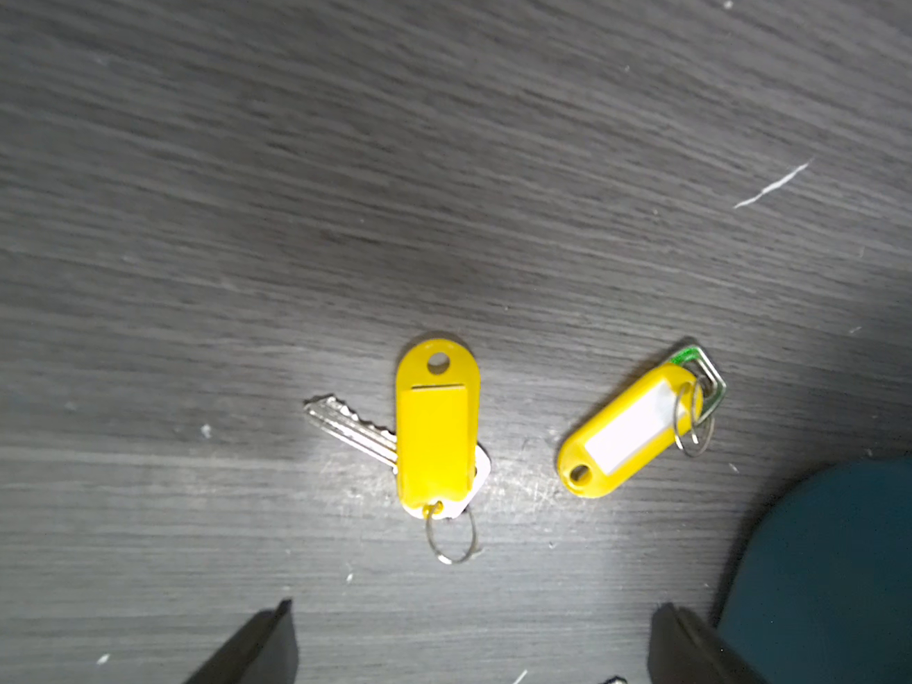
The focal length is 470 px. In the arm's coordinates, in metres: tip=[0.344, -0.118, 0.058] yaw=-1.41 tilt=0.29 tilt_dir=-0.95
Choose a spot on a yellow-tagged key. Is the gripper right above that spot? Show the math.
Yellow-tagged key: at (629, 432)
Where the gripper would land: (425, 518)
Error right in the image: about 0.062 m
Error up in the image: about 0.017 m
Image right, in the arm's axes = (cos(yaw), sin(yaw)) = (cos(-1.41), sin(-1.41)) = (0.160, -0.987)
Image up, in the arm's axes = (-sin(yaw), cos(yaw)) = (0.987, 0.160)
Move = error right * image right + error up * image up = 0.062 * (0.160, -0.987) + 0.017 * (0.987, 0.160) = (0.027, -0.058) m
Goal = tip + move = (0.344, -0.118) + (0.027, -0.058) = (0.371, -0.176) m
Length of the move = sqrt(0.027^2 + (-0.058)^2) = 0.064 m
Lined up (within 0.02 m)? 0.064 >= 0.02, so no
